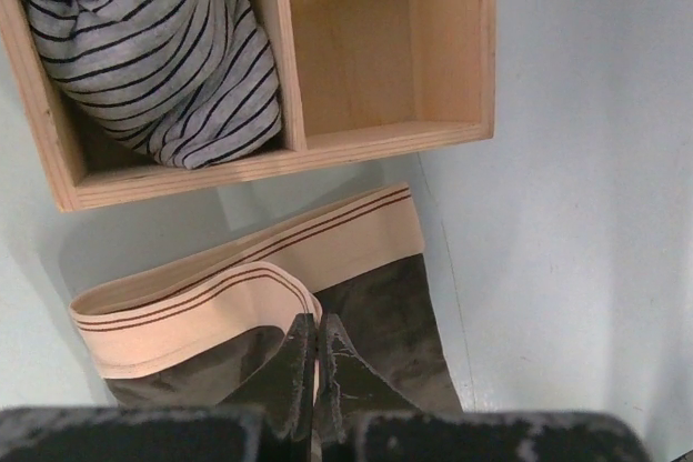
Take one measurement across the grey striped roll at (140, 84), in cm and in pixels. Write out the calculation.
Real span ≈ 6.7 cm
Opposite edges: (58, 84), (278, 84)
Span in pixels = 278 - 58 = 220 px
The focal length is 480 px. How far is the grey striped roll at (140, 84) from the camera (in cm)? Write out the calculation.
Depth = focal length × real span / span in pixels = 480 × 6.7 / 220 = 14.6 cm
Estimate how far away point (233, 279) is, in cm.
20.6
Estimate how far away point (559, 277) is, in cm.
29.9
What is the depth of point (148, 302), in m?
0.20
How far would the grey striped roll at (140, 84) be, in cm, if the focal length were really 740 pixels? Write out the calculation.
Depth = focal length × real span / span in pixels = 740 × 6.7 / 220 = 22.5 cm
